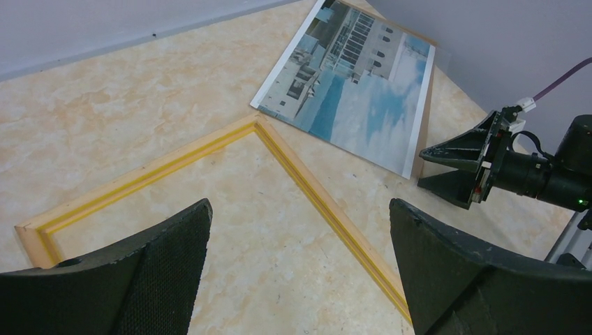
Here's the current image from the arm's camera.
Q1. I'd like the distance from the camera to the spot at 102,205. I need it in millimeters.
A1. 379 millimeters.

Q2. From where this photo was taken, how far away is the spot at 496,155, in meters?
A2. 0.410 meters.

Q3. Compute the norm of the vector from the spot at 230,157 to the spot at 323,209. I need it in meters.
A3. 0.161 meters.

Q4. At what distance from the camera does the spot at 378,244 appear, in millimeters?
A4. 447 millimeters.

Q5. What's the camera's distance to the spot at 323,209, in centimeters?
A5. 44.8 centimeters.

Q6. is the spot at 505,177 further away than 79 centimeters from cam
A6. No.

